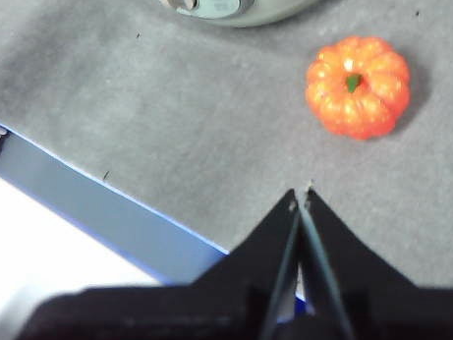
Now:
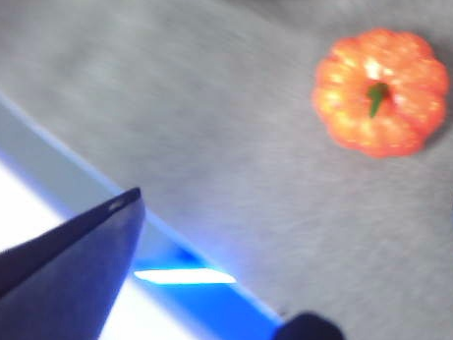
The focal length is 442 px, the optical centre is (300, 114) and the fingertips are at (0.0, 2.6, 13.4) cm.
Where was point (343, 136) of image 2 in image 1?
[331, 119]
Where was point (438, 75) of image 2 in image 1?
[399, 63]
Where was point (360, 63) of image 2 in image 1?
[337, 60]
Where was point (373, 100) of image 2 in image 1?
[351, 85]
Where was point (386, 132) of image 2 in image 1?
[364, 108]
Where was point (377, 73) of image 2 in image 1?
[352, 65]
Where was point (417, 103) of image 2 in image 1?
[385, 84]
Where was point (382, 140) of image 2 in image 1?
[362, 116]
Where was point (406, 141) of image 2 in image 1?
[380, 115]
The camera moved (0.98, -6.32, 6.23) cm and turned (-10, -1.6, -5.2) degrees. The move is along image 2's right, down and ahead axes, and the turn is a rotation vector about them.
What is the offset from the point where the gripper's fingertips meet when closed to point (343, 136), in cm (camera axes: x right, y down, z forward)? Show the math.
Same point in image 1: (331, 119)
Lens distortion: small
Corrected for the turn = (331, 119) rotated by (10, 1.6, 5.2) degrees = (347, 45)
Parallax in y = 45 - 136 = -91 px
Pixels from centre = 45 - 114 = -69 px
Depth = (focal length * move down - pixels from centre * move ahead) / parallax = (442 * (-6.32) - (-69) * 6.23) / (-91) = (-2793.44 - (-429.87)) / (-91) = -2363.57 / (-91) = 26.0 cm
Right of the camera = (x - centre x) * depth / focal length = (343 - 300) * 26.0 / 442 = 2.5 cm
Down from the camera = (y - centre y) * depth / focal length = (136 - 114) * 26.0 / 442 = 1.3 cm
From the fingertips = (right, down, depth) - fingertips = (2.5, 1.3, 26.0) - (0.0, 2.6, 13.4) = (2.5, -1.3, 12.6) cm
If I closed now, would that point be between the fingertips? no
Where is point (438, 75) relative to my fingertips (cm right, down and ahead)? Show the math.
Same point in image 1: (399, 63)
Lens distortion: small
Corrected for the turn = (399, 63) rotated by (10, 1.6, 5.2) degrees = (424, -8)
Parallax in y = -8 - 75 = -83 px
Pixels from centre = -8 - 114 = -122 px
Depth = (focal length * move down - pixels from centre * move ahead) / parallax = (442 * (-6.32) - (-122) * 6.23) / (-83) = (-2793.44 - (-760.06)) / (-83) = -2033.38 / (-83) = 24.5 cm
Right of the camera = (x - centre x) * depth / focal length = (438 - 300) * 24.5 / 442 = 7.6 cm
Down from the camera = (y - centre y) * depth / focal length = (75 - 114) * 24.5 / 442 = -2.2 cm
From the fingertips = (right, down, depth) - fingertips = (7.6, -2.2, 24.5) - (0.0, 2.6, 13.4) = (7.6, -4.8, 11.1) cm
If I closed now, would that point be between the fingertips? no
